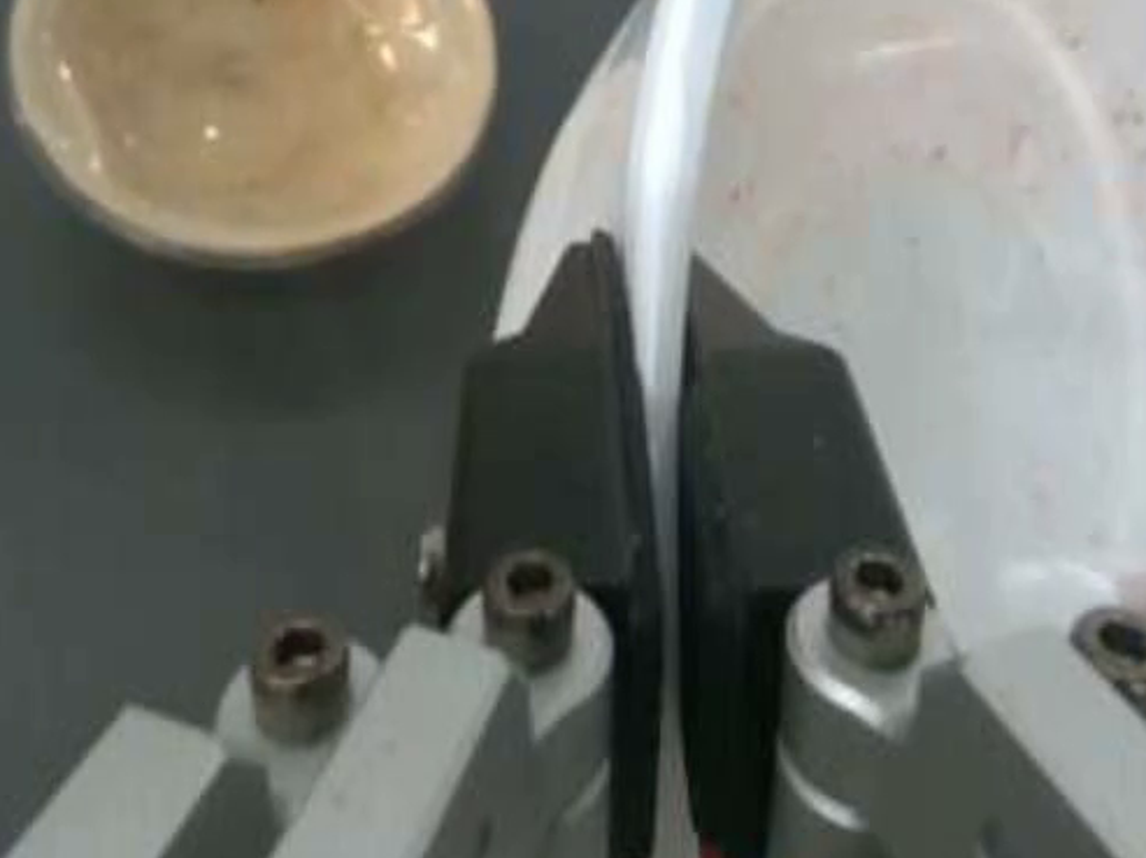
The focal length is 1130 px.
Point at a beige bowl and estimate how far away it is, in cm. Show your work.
Position in the image: (252, 36)
Endpoints: (10, 56), (493, 56)
Span in pixels = 493 - 10 = 483 px
True span ~ 20.8 cm
Distance from the camera = focal length * true span / span in pixels = 1130 * 20.8 / 483 = 48.7 cm
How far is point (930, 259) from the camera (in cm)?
20.4
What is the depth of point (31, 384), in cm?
45.7
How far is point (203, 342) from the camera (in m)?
0.49
